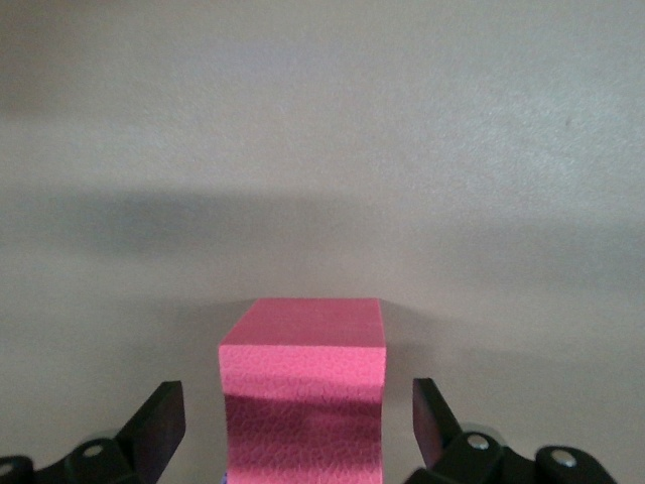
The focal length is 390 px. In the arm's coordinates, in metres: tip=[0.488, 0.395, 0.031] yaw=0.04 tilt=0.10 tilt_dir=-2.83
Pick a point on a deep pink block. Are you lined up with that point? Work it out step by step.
Deep pink block: at (303, 360)
Spot straight below the gripper: (299, 385)
Gap right in the image ≈ 0.006 m
Gap up in the image ≈ 0.023 m
Image right, in the arm's axes = (cos(yaw), sin(yaw)) = (cos(0.04), sin(0.04)) = (0.999, 0.040)
Image up, in the arm's axes = (-sin(yaw), cos(yaw)) = (-0.040, 0.999)
Move = gap right · image right + gap up · image up = 0.006 · (0.999, 0.040) + 0.023 · (-0.040, 0.999) = (0.005, 0.023) m
Target = tip + move = (0.488, 0.395) + (0.005, 0.023) = (0.493, 0.418) m
Length of the move = √(0.005² + 0.023²) = 0.024 m
Lined up (within 0.02 m)? 0.024 ≥ 0.02, so no
